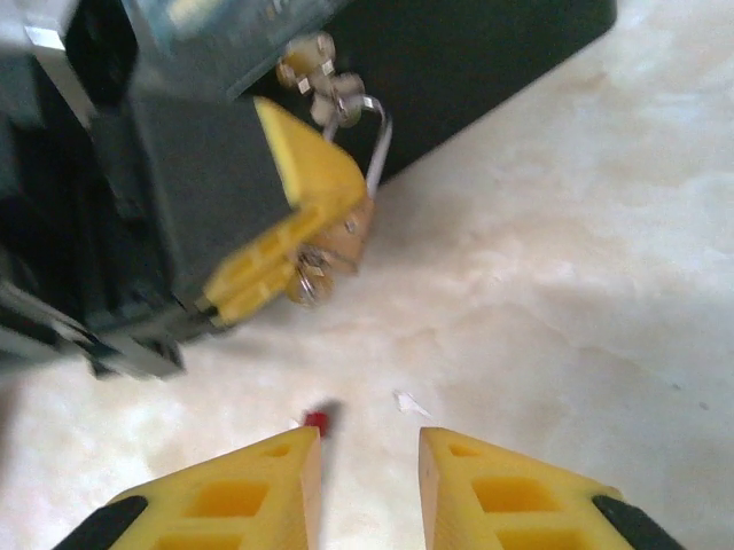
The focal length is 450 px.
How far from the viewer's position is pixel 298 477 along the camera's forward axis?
6.9 centimetres

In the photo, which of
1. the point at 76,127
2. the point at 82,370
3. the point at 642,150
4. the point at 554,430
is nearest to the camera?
the point at 76,127

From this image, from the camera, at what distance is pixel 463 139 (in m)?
0.210

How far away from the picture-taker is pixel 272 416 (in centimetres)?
20.1

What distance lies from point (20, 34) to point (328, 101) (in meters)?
0.093

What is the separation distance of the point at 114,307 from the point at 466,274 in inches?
4.98

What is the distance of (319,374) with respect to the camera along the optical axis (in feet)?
0.651

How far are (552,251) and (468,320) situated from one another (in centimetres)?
4.1

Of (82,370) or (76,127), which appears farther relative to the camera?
(82,370)

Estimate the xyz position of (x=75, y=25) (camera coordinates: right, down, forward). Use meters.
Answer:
(-0.091, -0.079, 0.139)

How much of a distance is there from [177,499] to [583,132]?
7.42 inches

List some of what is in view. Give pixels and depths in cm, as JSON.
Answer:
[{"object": "padlock", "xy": [346, 235], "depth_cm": 14.1}, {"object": "table", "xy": [551, 298], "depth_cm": 16.3}]

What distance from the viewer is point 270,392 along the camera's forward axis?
20.7 centimetres

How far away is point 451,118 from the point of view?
0.654ft

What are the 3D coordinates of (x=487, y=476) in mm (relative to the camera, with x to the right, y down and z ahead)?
(19, 31, 71)

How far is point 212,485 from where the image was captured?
7.0 centimetres

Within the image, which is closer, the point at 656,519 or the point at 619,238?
the point at 656,519

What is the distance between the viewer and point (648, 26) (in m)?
0.186
